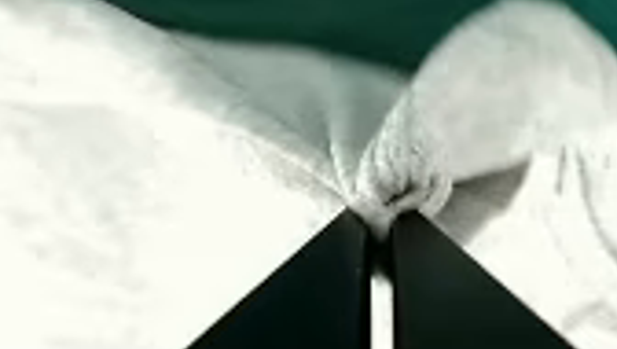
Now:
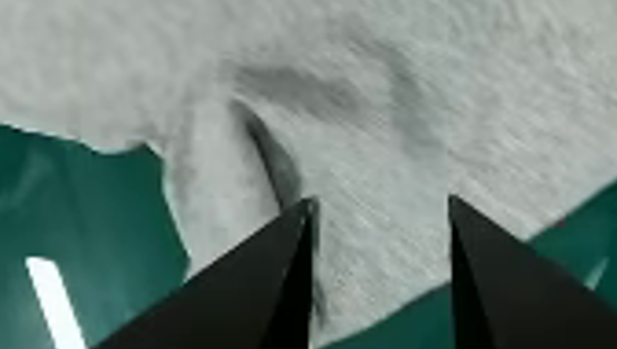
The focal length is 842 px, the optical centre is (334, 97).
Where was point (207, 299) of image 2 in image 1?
on the gripper
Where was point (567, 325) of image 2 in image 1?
on the gripper
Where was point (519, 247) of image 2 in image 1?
on the gripper
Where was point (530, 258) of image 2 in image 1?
on the gripper
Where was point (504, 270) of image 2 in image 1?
on the gripper
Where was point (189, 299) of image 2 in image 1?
on the gripper
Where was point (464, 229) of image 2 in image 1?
on the gripper
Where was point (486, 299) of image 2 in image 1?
on the gripper
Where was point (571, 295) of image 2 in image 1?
on the gripper
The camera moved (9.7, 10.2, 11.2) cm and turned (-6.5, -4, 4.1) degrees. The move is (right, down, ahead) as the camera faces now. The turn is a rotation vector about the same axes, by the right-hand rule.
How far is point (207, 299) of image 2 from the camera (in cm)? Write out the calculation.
Same point in image 1: it moves with the camera, so can't triangulate
Estimated depth ≈ 12.0 cm
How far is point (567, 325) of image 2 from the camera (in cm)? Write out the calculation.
Same point in image 1: it moves with the camera, so can't triangulate
Estimated depth ≈ 11.4 cm
